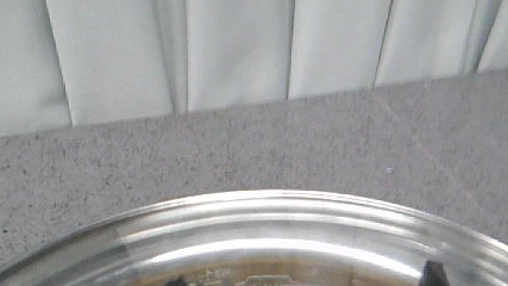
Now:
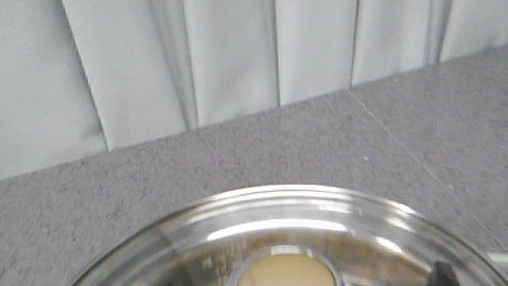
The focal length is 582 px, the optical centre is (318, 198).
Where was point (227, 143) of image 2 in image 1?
[221, 134]
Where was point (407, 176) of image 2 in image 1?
[438, 197]
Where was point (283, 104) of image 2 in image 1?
[293, 96]
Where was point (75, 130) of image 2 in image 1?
[31, 94]
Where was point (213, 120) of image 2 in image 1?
[206, 105]
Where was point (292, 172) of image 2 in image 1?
[296, 176]
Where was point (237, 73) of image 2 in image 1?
[242, 50]
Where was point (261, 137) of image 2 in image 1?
[262, 131]
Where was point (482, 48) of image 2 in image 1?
out of view
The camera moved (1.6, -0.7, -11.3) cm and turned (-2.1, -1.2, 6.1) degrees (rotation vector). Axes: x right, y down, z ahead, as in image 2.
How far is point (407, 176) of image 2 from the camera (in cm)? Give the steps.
Same point in image 1: (438, 197)
Lens distortion: small
With the camera's turn undone = (438, 197) rotated by (2.1, 1.2, -6.1) degrees = (449, 162)
Parallax in x = 449 - 407 = 42 px
Pixels from centre = 449 - 318 = 131 px
Depth = (focal length × move right - pixels from centre × move ahead) / parallax = (582 × 1.6 - 131 × (-11.3)) / 42 = (931.2 - (-1480.3)) / 42 = 2411.5 / 42 = 57.4 cm
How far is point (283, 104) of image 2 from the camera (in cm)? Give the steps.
Same point in image 1: (293, 96)
Lens distortion: small
With the camera's turn undone = (293, 96) rotated by (2.1, 1.2, -6.1) degrees = (293, 77)
Parallax in y = 77 - 104 = -27 px
Pixels from centre = 77 - 198 = -121 px
Depth = (focal length × move down - pixels from centre × move ahead) / parallax = (582 × (-0.7) - (-121) × (-11.3)) / (-27) = (-407.4 - 1367.3) / (-27) = -1774.7 / (-27) = 65.7 cm
